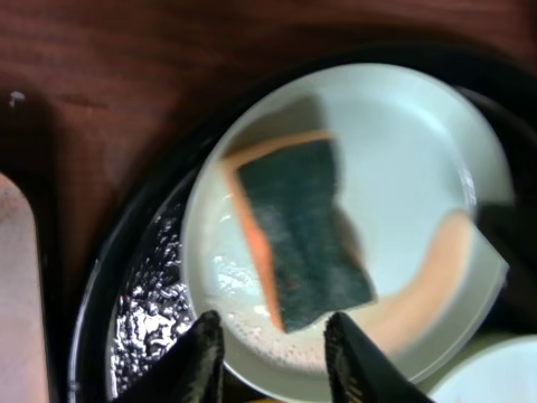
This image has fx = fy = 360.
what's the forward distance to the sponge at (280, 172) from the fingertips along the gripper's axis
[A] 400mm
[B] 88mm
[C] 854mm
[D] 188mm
B
